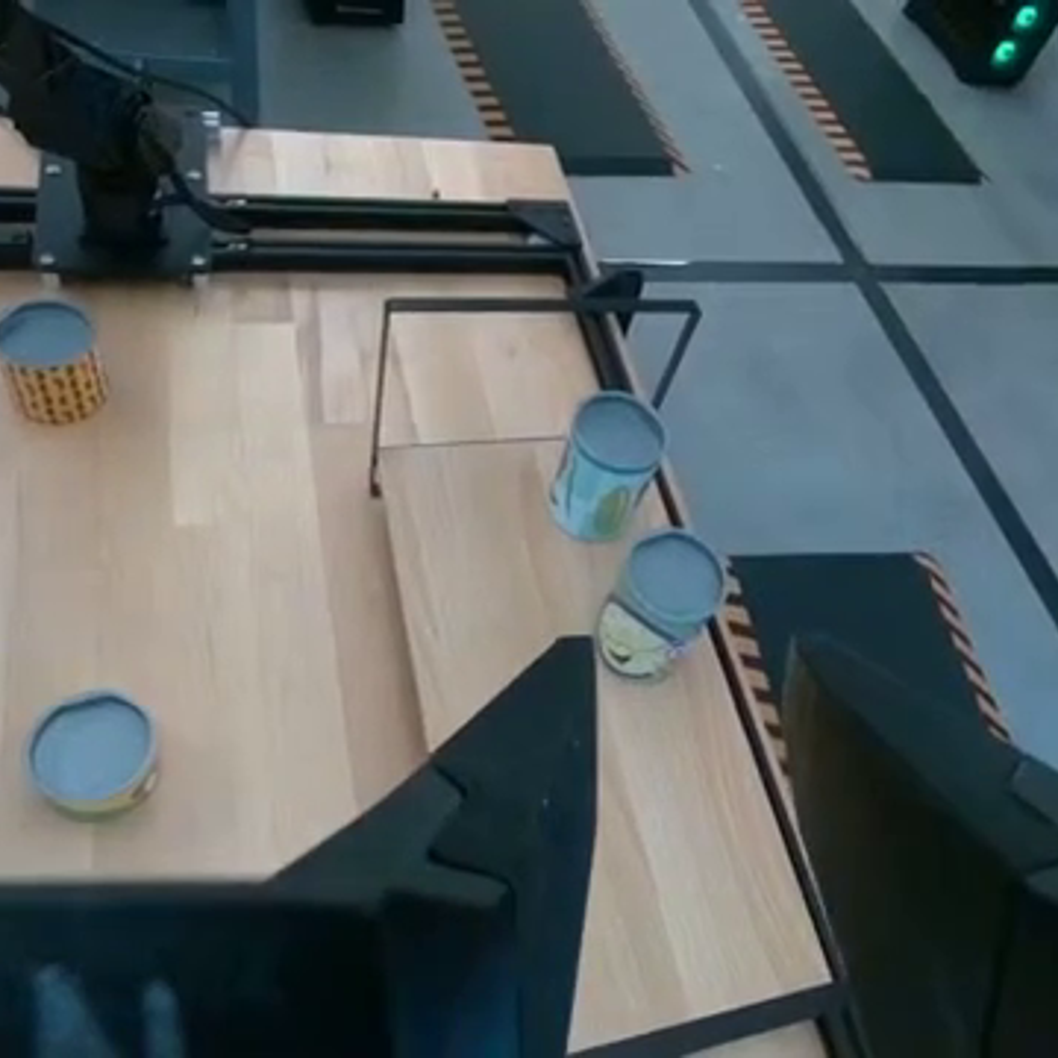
the low blue-topped can at pixel (618, 439) breadth: 5 cm
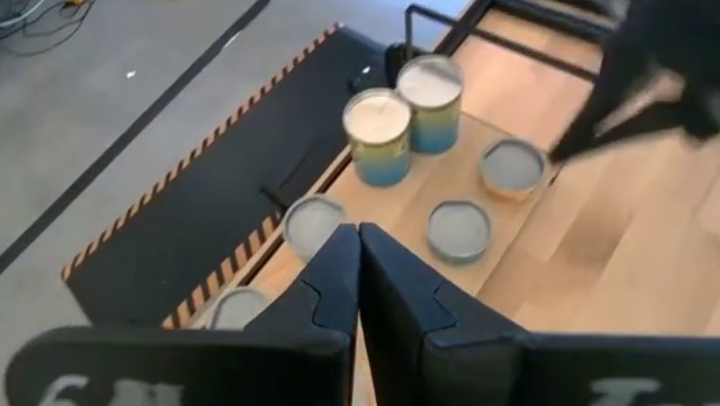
the can at pixel (377, 117) breadth: 6 cm
